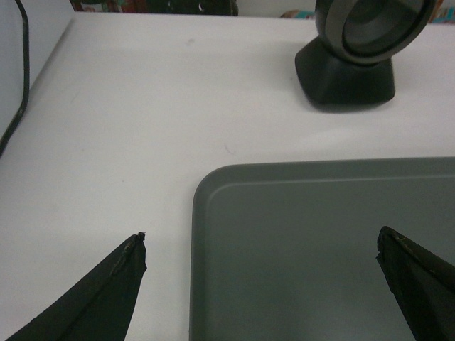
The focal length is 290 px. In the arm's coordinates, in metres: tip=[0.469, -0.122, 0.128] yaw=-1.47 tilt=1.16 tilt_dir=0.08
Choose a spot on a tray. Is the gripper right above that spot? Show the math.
Tray: at (285, 266)
Spot straight below the gripper: (240, 307)
Error right in the image ≈ 0.033 m
Error up in the image ≈ 0.026 m
Image right, in the arm's axes = (cos(yaw), sin(yaw)) = (cos(-1.47), sin(-1.47)) = (0.101, -0.995)
Image up, in the arm's axes = (-sin(yaw), cos(yaw)) = (0.995, 0.101)
Move = error right · image right + error up · image up = 0.033 · (0.101, -0.995) + 0.026 · (0.995, 0.101) = (0.029, -0.030) m
New position = tip + move = (0.469, -0.122) + (0.029, -0.030) = (0.498, -0.152) m
Distance to move = √(0.029² + (-0.030)²) = 0.042 m
Lined up (within 0.02 m)? 0.042 ≥ 0.02, so no
